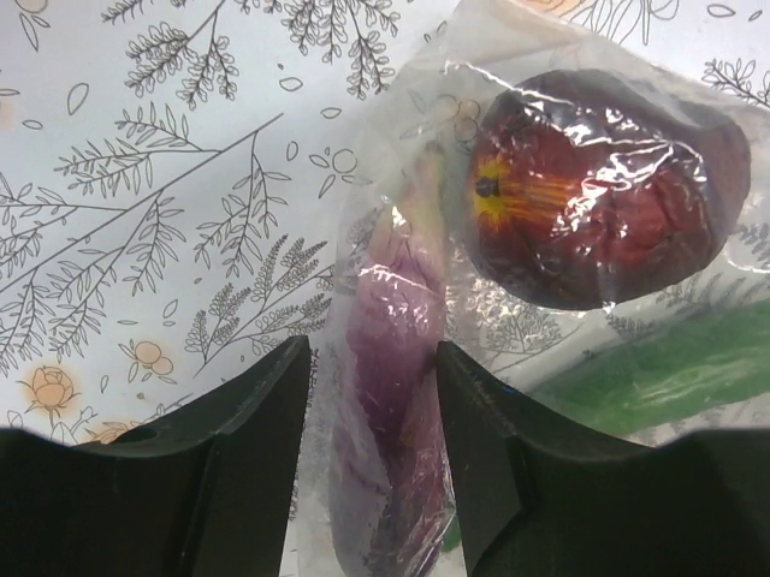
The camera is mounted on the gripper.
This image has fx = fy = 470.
What is the position of the food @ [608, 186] expressed in the camera frame? Axes: x right, y down, z forward. Answer in centimeters. (5.6, -2.5, 11.2)
